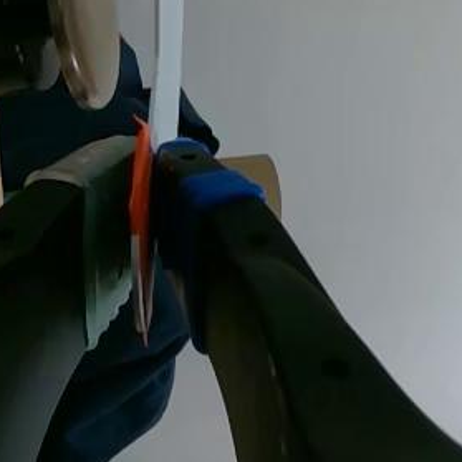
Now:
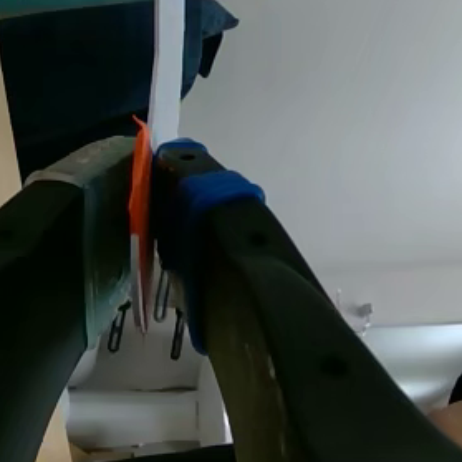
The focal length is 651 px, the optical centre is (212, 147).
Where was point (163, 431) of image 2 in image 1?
out of view
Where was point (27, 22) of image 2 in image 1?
hidden
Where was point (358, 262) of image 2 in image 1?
out of view
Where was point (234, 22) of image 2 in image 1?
hidden
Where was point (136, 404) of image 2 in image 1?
out of view
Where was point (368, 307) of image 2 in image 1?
out of view
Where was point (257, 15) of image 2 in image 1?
hidden
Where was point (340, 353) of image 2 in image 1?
on the gripper
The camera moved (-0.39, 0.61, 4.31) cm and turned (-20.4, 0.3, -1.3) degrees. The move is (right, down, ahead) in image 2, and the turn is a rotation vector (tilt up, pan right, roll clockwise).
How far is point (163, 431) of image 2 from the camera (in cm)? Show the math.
Match in image 1: out of view, so can't triangulate
Estimated depth ≈ 222.5 cm
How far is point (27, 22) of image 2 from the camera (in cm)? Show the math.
Match in image 1: hidden, so can't triangulate
Estimated depth ≈ 47.6 cm
